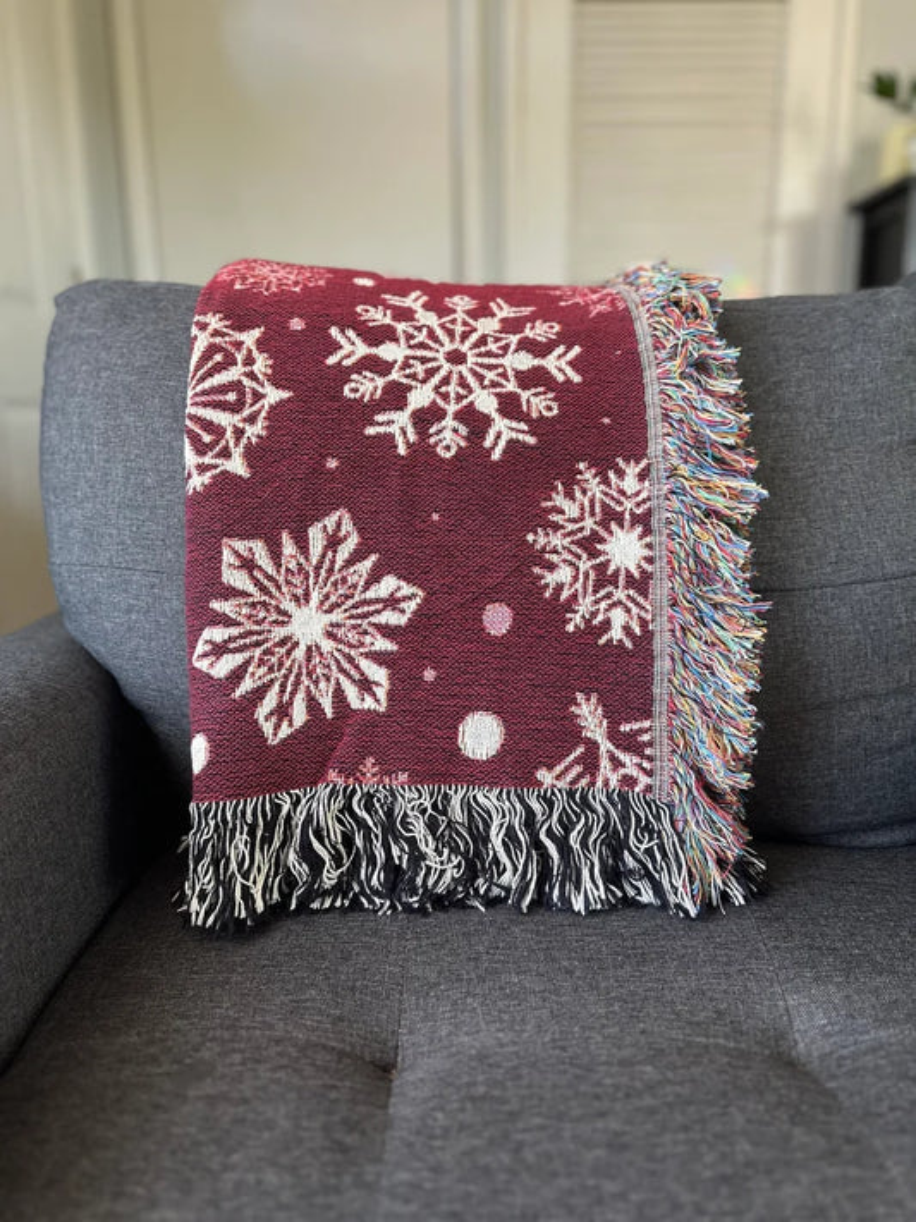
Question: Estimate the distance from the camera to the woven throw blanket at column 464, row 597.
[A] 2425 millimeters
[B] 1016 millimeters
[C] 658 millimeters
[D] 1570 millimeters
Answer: [B] 1016 millimeters

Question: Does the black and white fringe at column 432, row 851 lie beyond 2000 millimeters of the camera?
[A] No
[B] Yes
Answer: [A] No

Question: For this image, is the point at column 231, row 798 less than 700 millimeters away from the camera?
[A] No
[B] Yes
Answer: [A] No

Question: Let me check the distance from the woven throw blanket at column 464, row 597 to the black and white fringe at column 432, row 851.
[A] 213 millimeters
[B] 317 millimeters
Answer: [A] 213 millimeters

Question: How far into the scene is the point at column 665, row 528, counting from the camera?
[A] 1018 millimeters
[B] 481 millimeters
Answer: [A] 1018 millimeters

